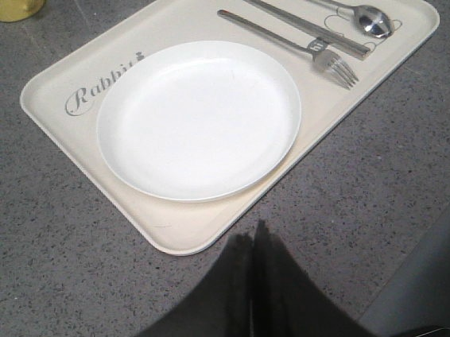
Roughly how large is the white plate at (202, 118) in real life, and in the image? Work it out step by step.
True span: about 18.2 cm
Edges: (97, 121), (300, 121)
Span in pixels = 300 - 97 = 203 px
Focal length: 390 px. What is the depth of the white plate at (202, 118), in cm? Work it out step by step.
Depth = focal length * true span / span in pixels = 390 * 18.2 / 203 = 35.0 cm
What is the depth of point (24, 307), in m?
0.290
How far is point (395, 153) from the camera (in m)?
0.339
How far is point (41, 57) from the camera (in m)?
0.436
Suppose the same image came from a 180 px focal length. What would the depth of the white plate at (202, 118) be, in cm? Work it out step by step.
Depth = focal length * true span / span in pixels = 180 * 18.2 / 203 = 16.1 cm
